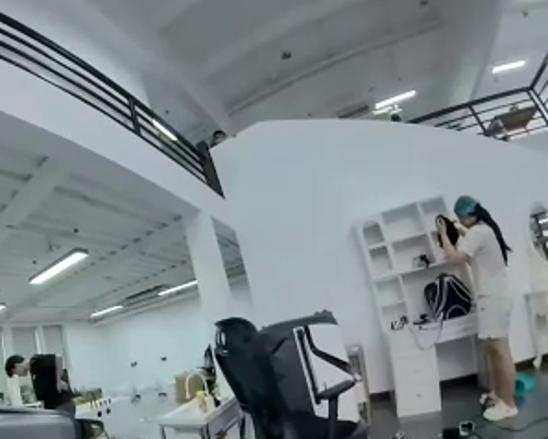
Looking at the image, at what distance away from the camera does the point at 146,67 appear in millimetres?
3773

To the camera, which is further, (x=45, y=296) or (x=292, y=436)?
(x=45, y=296)

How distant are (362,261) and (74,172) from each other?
2799mm

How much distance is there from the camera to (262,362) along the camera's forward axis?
3.772ft

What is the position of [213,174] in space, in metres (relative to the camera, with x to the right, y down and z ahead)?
(-0.794, -0.637, 3.925)

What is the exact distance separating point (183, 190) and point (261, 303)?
5.205 ft

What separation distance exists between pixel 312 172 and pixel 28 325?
577.8 centimetres

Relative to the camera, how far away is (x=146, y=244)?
11.030 feet

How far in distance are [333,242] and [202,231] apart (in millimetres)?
1414

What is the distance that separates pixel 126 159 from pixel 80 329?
16.731 ft

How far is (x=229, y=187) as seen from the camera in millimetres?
3744

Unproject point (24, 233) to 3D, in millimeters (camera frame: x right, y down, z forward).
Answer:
(-2389, -33, 2061)

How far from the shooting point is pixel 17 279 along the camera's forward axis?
2771 millimetres

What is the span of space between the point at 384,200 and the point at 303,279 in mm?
1198

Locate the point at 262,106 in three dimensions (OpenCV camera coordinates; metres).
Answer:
(-0.136, -2.557, 6.693)

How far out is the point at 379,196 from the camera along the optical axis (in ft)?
10.630

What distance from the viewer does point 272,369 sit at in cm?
113.2

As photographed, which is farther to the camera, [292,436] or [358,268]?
[358,268]

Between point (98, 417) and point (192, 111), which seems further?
point (192, 111)

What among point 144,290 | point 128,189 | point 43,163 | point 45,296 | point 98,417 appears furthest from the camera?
point 144,290

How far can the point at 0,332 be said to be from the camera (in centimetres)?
331.5

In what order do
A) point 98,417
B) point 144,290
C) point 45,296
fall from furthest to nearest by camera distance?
point 144,290
point 45,296
point 98,417

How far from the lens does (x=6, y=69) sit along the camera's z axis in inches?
41.95
